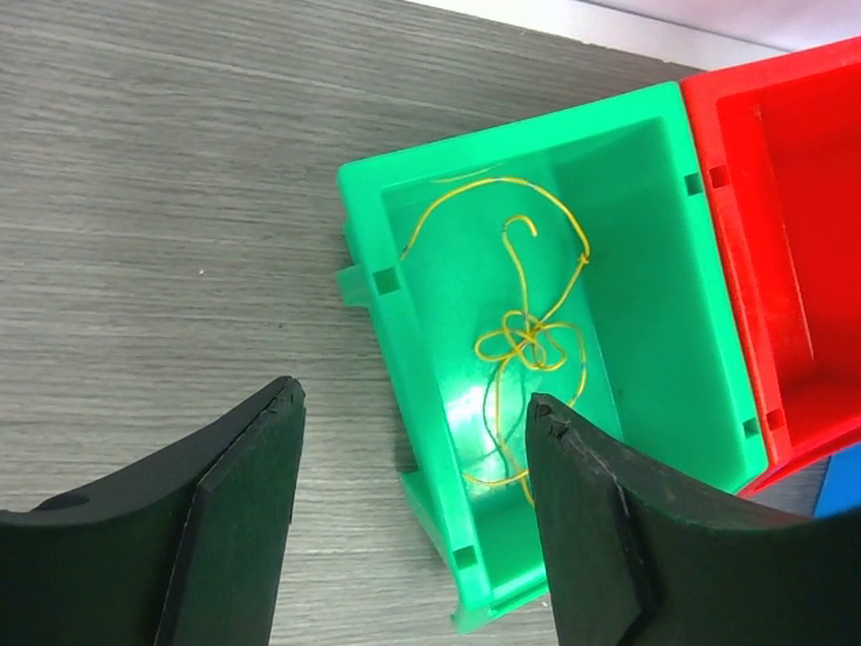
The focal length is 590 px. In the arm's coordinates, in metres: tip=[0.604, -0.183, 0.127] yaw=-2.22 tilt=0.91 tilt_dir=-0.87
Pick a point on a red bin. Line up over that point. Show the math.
Red bin: pixel (822, 123)
Where the gripper would land: (384, 390)
Error right in the picture: about 0.207 m
Error up in the picture: about 0.112 m
Picture right, in the arm's axes = (cos(yaw), sin(yaw)) = (cos(-2.22), sin(-2.22)) = (-0.605, -0.797)
Picture up, in the arm's axes = (-sin(yaw), cos(yaw)) = (0.797, -0.605)
Move = error right * picture right + error up * picture up = 0.207 * (-0.605, -0.797) + 0.112 * (0.797, -0.605) = (-0.036, -0.233) m
New position = tip + move = (0.604, -0.183) + (-0.036, -0.233) = (0.568, -0.416) m
Distance to move = sqrt((-0.036)^2 + (-0.233)^2) = 0.236 m
Lined up already (within 0.02 m)? 0.236 >= 0.02, so no
